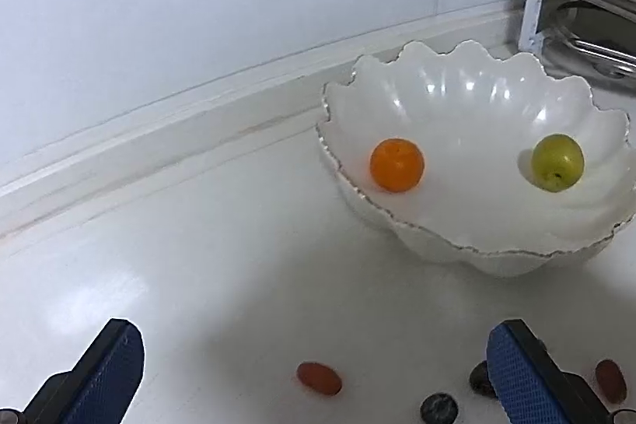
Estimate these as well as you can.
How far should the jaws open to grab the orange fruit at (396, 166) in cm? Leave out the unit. 4.6
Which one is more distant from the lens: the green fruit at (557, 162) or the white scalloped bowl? green fruit
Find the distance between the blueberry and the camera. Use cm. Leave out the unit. 25.1
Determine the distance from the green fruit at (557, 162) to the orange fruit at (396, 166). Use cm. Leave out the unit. 14.4
